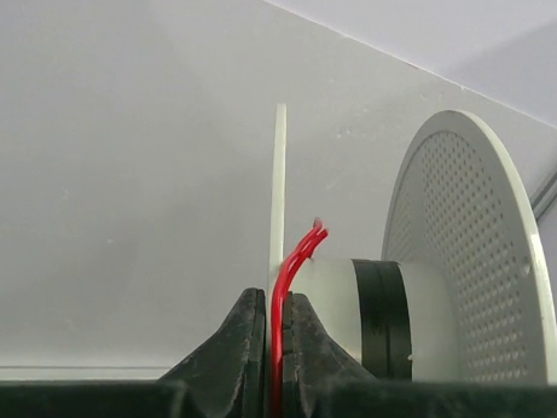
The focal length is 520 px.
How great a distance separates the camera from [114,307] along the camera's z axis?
758mm

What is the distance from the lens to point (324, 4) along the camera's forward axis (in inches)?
24.46

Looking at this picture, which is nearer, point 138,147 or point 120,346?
point 138,147

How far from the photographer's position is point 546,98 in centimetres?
83.1

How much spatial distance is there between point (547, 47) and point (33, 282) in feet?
2.62

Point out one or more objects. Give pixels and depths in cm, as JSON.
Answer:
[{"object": "white spool", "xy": [475, 250], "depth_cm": 16.0}]

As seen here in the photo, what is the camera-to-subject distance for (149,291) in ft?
2.51

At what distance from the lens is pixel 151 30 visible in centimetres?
57.0

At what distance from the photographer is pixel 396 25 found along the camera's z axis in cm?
66.9

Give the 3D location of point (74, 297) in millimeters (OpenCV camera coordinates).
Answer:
(-286, 125, 724)

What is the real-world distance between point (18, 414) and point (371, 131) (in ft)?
2.43

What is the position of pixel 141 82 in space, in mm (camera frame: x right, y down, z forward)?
(-154, -142, 598)

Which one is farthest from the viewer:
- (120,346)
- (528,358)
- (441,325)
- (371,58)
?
(120,346)

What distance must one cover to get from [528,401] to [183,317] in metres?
0.82

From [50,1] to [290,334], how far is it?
0.53 metres

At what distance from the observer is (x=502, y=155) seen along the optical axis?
148 mm

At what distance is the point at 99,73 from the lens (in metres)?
0.58

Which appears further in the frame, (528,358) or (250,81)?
(250,81)
